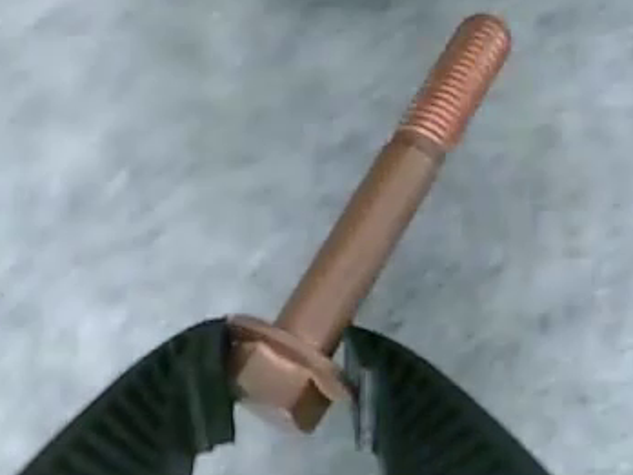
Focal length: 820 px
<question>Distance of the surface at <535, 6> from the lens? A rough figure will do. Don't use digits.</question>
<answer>one hundred sixty-four millimetres</answer>
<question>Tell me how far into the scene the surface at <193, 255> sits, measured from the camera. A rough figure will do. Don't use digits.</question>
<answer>one hundred ninety-four millimetres</answer>
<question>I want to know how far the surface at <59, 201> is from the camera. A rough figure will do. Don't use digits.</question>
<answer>one hundred eighty-seven millimetres</answer>
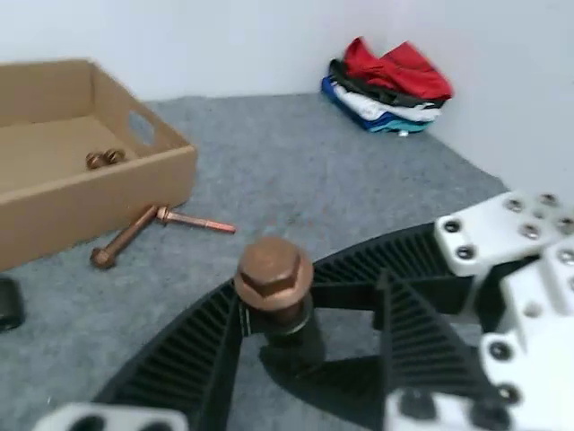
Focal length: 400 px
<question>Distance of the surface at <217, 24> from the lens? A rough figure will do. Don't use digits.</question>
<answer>five hundred thirty-six millimetres</answer>
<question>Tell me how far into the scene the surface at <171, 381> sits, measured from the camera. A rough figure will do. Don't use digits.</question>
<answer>eighty-seven millimetres</answer>
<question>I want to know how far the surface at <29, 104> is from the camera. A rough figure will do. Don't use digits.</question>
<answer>four hundred eighteen millimetres</answer>
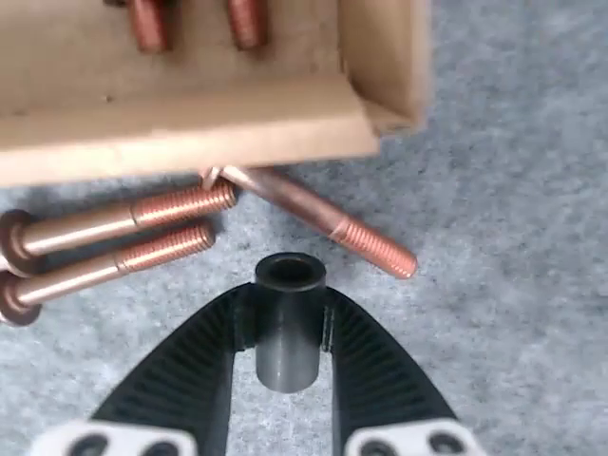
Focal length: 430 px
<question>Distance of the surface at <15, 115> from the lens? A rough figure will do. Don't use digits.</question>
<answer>one hundred ten millimetres</answer>
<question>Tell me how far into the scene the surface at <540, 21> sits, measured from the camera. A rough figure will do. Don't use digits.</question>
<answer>one hundred eight millimetres</answer>
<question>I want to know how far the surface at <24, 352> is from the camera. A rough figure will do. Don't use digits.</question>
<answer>one hundred fifty-four millimetres</answer>
